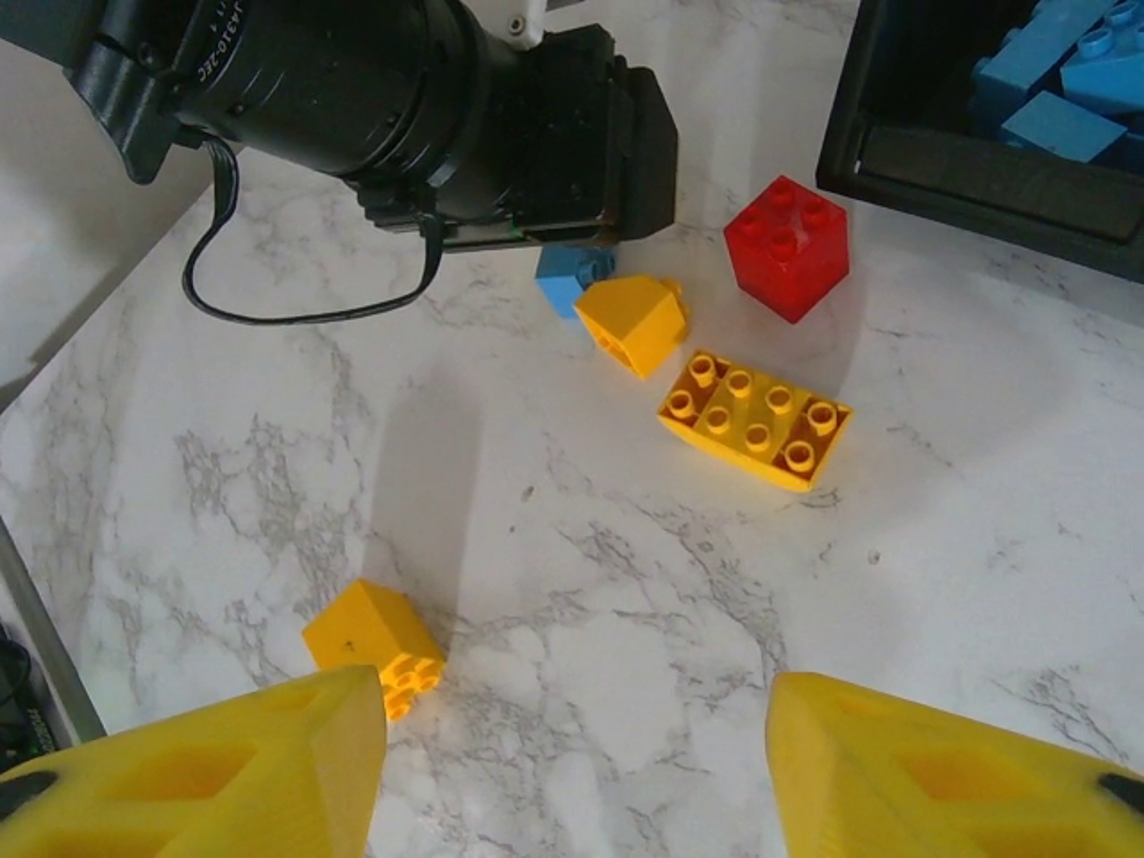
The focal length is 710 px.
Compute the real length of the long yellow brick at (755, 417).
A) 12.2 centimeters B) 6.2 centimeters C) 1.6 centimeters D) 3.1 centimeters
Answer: B)
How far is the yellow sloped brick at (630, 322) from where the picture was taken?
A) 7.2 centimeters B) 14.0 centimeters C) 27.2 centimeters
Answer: C)
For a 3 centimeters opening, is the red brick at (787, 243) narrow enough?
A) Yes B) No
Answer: B)
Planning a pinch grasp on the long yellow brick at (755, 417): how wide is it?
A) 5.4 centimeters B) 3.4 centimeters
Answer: B)
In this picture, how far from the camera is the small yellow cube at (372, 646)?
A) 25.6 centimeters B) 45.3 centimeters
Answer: A)
